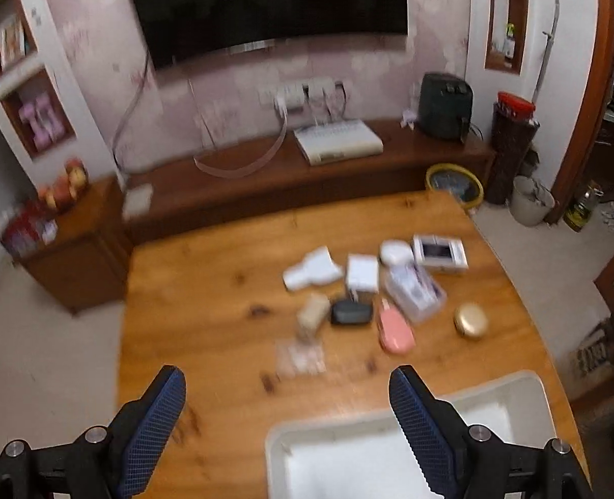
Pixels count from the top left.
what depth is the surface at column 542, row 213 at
Depth: 1293 mm.
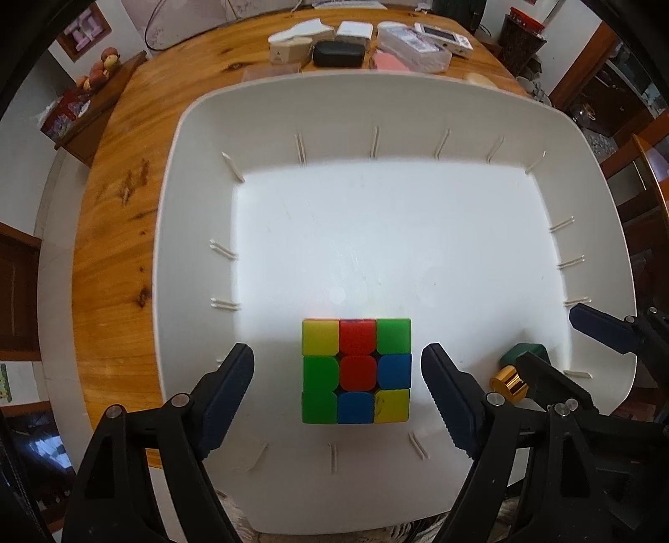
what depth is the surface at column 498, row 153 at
Depth: 183 mm.
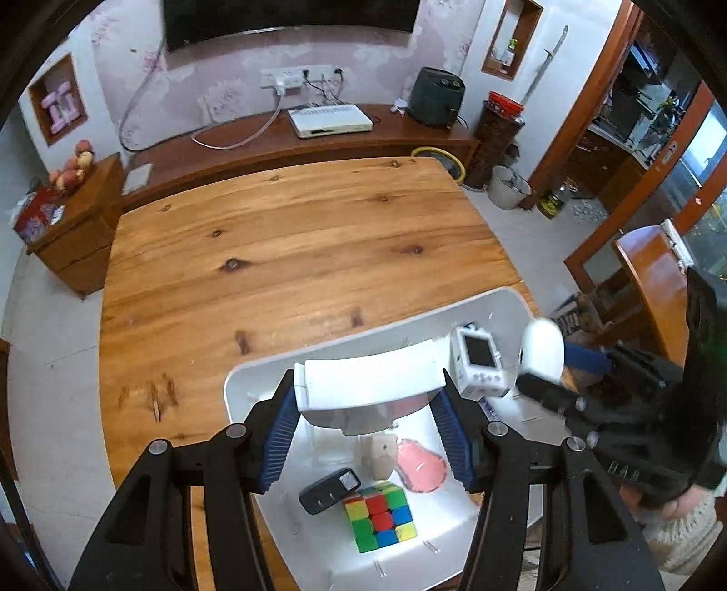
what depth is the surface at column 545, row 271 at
Depth: 1311 mm.
